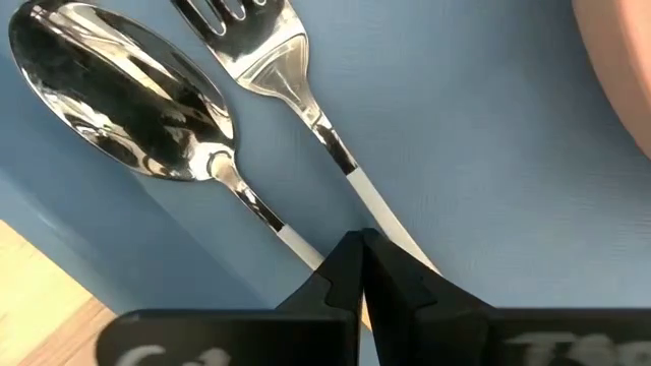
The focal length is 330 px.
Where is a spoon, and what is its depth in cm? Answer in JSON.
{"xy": [114, 79], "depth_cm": 8.5}
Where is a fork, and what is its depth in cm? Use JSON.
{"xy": [258, 47], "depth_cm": 8.9}
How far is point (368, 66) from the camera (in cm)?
9.4
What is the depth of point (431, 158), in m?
0.10
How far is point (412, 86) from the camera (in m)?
0.10
